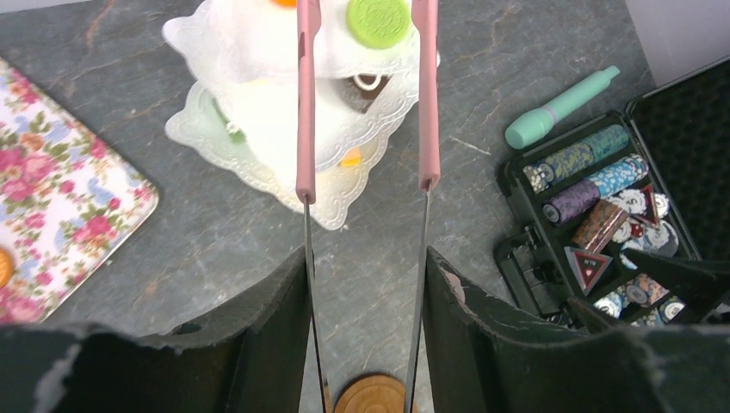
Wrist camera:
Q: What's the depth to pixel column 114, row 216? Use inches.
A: 17.3 in.
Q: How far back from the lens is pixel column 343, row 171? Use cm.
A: Estimated at 49.3 cm.
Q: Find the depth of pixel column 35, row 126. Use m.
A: Somewhere near 0.432 m.
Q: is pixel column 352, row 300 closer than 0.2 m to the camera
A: Nope
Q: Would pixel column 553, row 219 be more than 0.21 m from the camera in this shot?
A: Yep
